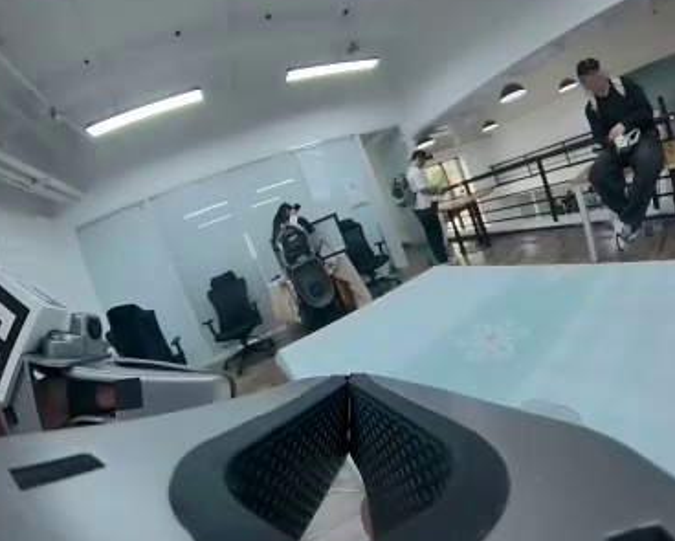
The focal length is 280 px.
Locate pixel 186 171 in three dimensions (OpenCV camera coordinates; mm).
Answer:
(-1984, -1237, 3247)

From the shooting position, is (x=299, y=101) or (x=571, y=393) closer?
(x=571, y=393)

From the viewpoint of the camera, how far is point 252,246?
3.518m

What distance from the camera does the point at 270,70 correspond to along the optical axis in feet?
10.286

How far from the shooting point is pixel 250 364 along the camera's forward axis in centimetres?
309.8

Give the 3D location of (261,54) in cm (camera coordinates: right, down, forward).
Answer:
(-100.1, -265.3, 280.8)

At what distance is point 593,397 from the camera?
29.8cm

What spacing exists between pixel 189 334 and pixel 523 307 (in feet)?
12.050

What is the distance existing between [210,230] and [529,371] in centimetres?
361.4

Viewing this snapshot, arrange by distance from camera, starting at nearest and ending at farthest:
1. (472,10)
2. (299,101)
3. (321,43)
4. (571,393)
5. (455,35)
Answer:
(571,393), (472,10), (455,35), (321,43), (299,101)

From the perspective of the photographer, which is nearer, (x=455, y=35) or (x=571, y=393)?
(x=571, y=393)

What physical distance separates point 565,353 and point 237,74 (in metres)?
4.092

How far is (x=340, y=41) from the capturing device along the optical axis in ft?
9.822

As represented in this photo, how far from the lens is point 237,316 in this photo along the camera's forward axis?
3289 millimetres

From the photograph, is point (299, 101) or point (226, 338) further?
point (299, 101)

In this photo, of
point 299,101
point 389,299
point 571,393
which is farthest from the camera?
point 299,101

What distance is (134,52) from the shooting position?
204.3cm

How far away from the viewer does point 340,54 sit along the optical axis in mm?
3228

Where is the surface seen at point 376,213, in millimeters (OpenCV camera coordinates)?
(565, -815, 3900)

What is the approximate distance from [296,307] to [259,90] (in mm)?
2995

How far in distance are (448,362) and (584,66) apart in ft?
7.309

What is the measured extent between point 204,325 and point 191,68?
3.158 m

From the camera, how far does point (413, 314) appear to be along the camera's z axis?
87.2 cm
